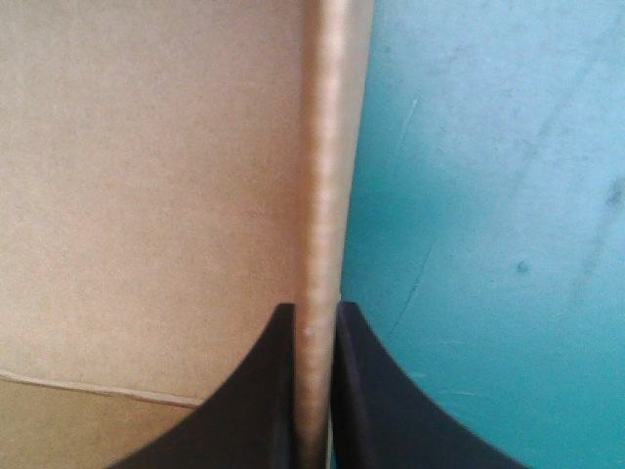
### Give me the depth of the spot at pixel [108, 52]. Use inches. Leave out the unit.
6.3

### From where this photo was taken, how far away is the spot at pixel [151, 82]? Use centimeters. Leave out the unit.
16.2

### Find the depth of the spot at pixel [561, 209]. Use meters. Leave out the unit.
0.161

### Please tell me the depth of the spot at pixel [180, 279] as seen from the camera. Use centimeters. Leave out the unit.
18.1

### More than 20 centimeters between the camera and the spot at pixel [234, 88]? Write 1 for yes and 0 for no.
0

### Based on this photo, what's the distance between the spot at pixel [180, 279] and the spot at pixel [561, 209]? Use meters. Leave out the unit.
0.136

